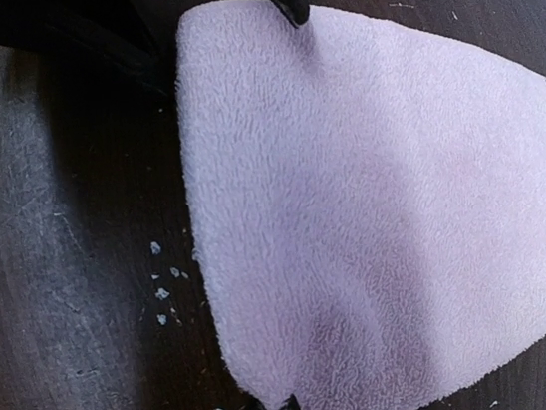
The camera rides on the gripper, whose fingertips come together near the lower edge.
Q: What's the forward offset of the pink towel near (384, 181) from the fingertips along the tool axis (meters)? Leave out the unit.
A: 0.051
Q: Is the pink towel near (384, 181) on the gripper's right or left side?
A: right
